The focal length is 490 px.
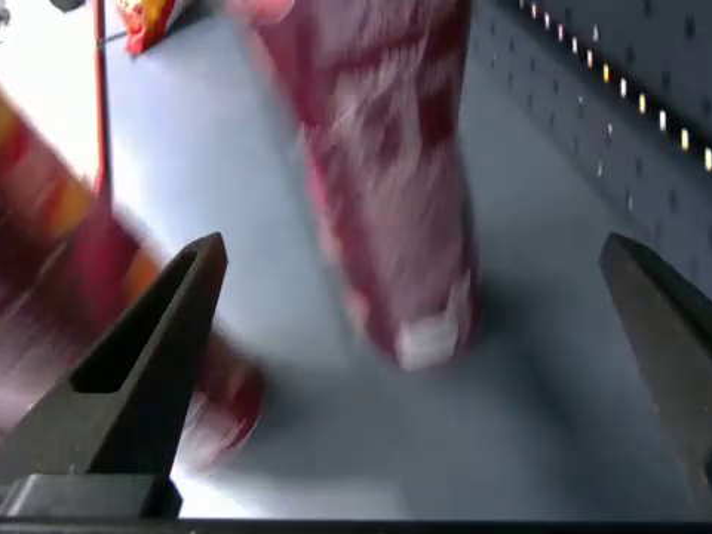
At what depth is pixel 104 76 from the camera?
0.411m

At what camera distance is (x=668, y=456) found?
0.190 m

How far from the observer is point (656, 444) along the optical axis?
0.634 ft

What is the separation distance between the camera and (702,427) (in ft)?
0.262

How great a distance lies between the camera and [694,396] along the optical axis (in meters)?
0.082

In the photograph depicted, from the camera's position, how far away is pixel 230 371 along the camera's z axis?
21.3cm

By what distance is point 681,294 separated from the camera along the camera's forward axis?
9.4 cm

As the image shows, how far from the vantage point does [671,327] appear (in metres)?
0.090

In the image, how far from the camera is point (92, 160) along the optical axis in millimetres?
354
